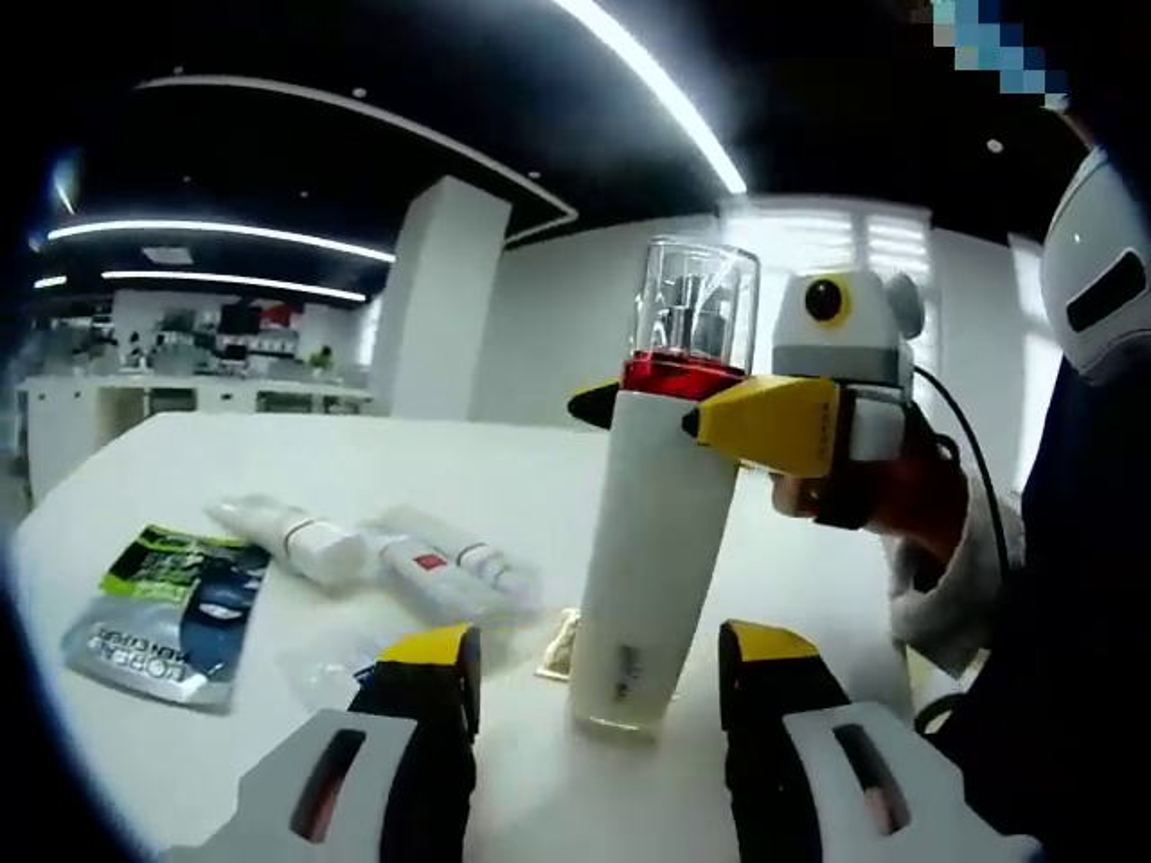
> Not the length, the width: how wide is the tall white pump bottle seen at (666, 502)?
36 mm
> How far is the tall white pump bottle seen at (666, 502) from where the picture was taken?
101 mm
